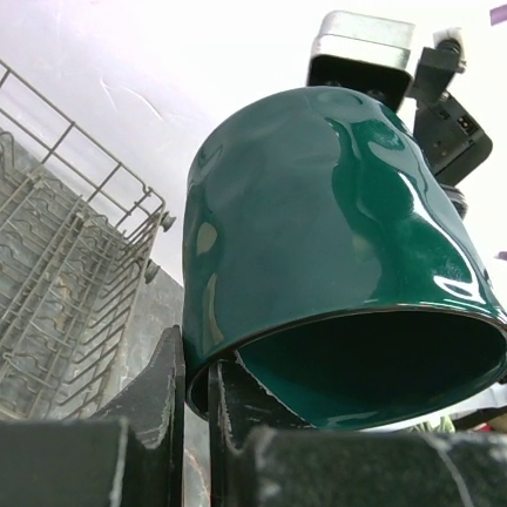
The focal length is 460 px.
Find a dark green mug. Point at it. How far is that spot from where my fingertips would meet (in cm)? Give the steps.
Where the fingertips would meet: pixel (199, 338), depth ≈ 14.9 cm
Dark green mug: pixel (335, 272), depth ≈ 10.4 cm
Forward = object depth - fingertip depth = 10.4 - 14.9 = -4.5 cm
Right of the fingertips ≈ 3.1 cm
Down from the fingertips ≈ -2.0 cm
Distance = sqrt(forward^2 + right^2 + down^2) = sqrt((-4.5)^2 + 3.1^2 + (-2.0)^2) = 5.8 cm
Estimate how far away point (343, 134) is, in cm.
12.7
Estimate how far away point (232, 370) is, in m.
0.10
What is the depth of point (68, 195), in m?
0.69
